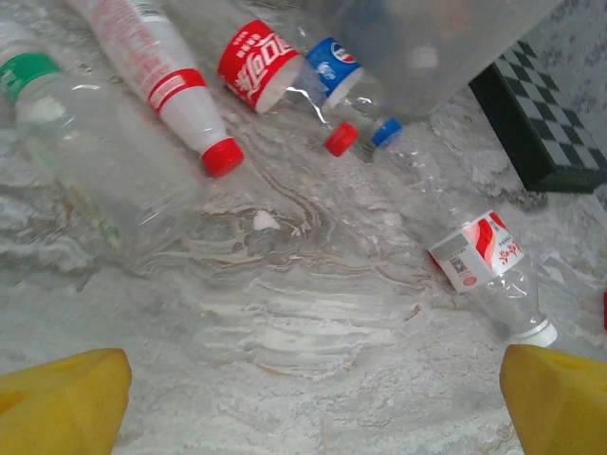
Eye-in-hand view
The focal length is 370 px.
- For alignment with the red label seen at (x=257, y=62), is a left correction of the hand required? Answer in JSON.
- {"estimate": true}
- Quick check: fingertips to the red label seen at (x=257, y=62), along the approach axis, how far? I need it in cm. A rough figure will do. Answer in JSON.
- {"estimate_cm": 26}
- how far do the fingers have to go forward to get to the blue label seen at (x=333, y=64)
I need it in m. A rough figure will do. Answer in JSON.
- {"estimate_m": 0.31}
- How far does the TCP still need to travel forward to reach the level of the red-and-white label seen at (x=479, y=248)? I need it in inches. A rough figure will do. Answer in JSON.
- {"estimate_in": 8}
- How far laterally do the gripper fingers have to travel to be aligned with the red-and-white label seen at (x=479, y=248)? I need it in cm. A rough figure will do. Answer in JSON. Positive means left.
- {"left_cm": -14}
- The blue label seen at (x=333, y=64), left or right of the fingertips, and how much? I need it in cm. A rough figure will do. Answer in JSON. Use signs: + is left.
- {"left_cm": -2}
